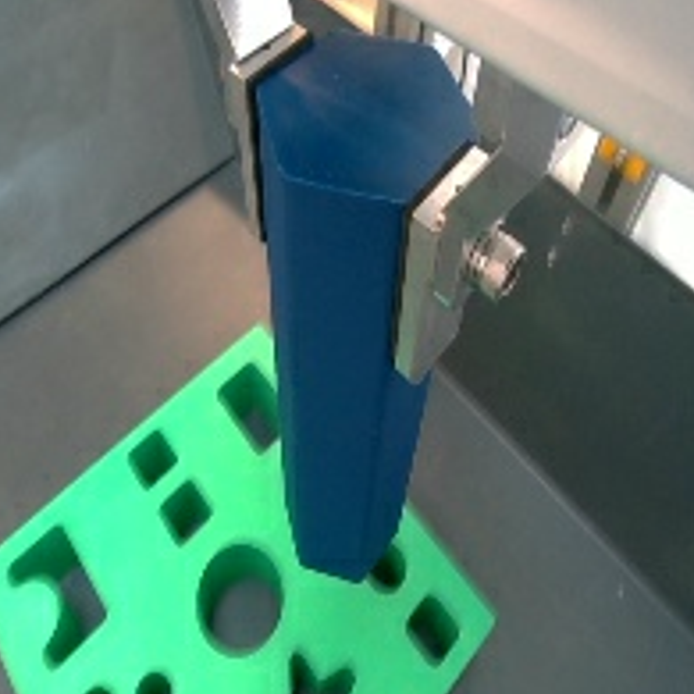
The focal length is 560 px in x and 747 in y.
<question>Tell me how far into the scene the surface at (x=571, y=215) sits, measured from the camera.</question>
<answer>roughly 0.349 m</answer>
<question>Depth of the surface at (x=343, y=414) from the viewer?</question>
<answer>roughly 0.154 m</answer>
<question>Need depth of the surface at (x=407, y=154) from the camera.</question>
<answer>roughly 0.122 m</answer>
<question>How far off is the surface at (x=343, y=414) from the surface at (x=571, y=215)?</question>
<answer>roughly 0.249 m</answer>
